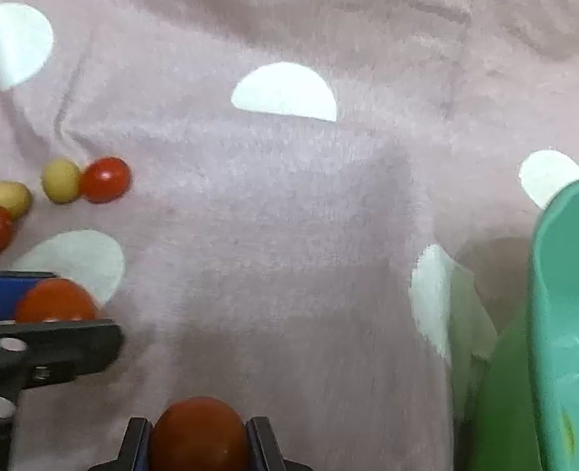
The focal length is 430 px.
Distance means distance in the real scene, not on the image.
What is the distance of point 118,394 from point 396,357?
0.105m

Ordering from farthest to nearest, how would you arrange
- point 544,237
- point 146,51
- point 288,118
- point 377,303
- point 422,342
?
point 146,51
point 288,118
point 377,303
point 422,342
point 544,237

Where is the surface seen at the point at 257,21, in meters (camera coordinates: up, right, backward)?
(0.148, -0.014, -0.267)

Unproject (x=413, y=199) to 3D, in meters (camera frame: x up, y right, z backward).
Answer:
(0.018, 0.057, -0.189)

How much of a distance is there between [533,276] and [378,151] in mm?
139

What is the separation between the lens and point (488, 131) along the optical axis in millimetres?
283

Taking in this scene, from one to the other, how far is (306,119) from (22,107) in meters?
0.182

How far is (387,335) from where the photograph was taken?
0.471 ft

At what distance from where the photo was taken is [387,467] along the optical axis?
0.356 ft

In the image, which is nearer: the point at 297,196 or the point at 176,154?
the point at 297,196

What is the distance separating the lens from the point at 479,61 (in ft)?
0.877

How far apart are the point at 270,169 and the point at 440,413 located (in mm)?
155

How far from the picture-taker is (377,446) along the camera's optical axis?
4.55 inches

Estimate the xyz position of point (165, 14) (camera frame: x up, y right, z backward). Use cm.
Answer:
(16.3, -7.8, -27.0)

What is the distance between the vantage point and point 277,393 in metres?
0.146

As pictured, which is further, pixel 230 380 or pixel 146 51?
pixel 146 51

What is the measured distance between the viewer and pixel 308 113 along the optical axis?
0.277m

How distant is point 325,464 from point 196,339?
7.5cm

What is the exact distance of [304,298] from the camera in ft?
0.574

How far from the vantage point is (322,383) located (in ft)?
0.472

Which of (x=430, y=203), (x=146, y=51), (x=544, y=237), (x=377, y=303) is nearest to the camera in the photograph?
(x=544, y=237)

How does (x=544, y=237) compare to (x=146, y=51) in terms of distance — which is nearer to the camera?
(x=544, y=237)

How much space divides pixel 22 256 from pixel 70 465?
0.426ft
